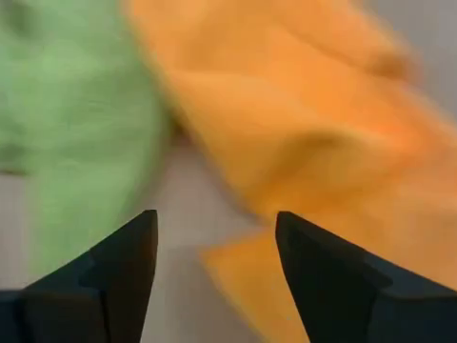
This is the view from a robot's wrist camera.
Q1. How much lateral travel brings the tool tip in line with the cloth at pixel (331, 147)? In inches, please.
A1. 2.2 right

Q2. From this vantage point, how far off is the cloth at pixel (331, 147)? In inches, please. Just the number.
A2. 6.0

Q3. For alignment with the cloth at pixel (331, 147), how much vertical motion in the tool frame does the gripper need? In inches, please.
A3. 0.5 up

